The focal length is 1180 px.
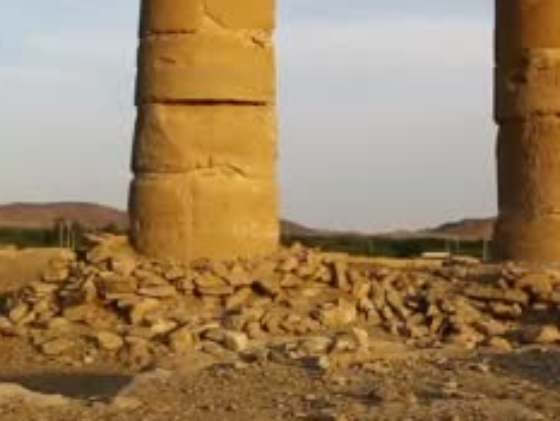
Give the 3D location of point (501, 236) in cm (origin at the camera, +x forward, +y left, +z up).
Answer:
(1402, -265, -32)

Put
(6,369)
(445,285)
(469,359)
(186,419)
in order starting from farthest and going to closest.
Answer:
1. (445,285)
2. (6,369)
3. (469,359)
4. (186,419)

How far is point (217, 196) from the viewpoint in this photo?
40.9 feet

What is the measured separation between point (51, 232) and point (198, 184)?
3340 centimetres

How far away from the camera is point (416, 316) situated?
11747mm

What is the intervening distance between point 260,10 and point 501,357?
226 inches

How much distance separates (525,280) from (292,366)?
4560 mm

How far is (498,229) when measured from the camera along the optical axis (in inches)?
556

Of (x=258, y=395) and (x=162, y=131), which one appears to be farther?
(x=162, y=131)

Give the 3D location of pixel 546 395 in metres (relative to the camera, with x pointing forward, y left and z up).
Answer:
(7.10, -1.62, -1.13)

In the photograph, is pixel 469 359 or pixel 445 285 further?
pixel 445 285

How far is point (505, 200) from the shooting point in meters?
14.1

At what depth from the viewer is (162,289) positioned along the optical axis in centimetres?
1182

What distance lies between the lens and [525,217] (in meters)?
13.8

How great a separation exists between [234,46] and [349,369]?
542 cm

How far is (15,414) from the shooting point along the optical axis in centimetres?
703

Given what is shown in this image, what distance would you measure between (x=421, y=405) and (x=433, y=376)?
0.99 meters

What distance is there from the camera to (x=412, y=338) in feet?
36.4

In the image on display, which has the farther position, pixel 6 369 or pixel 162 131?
pixel 162 131

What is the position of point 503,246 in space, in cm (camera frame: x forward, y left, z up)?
(1400, -268, -44)

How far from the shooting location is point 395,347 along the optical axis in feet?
32.2

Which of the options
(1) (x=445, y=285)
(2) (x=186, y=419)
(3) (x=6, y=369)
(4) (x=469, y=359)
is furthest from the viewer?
(1) (x=445, y=285)

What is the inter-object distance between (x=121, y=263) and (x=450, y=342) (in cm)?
353
